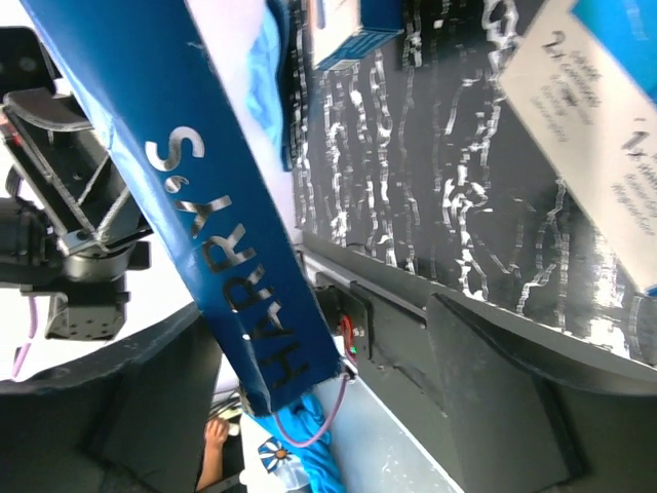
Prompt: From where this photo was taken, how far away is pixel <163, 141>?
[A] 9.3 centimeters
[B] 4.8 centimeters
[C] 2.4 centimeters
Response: A

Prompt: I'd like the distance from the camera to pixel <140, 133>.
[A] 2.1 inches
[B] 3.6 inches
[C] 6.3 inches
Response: B

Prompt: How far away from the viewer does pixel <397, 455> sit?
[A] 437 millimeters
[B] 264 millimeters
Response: A

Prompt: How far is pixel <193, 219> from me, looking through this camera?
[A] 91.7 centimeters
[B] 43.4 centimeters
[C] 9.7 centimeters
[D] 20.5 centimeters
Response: C

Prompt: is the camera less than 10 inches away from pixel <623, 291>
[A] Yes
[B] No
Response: A

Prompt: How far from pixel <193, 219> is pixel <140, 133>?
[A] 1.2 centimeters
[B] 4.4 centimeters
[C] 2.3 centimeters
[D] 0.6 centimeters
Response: C

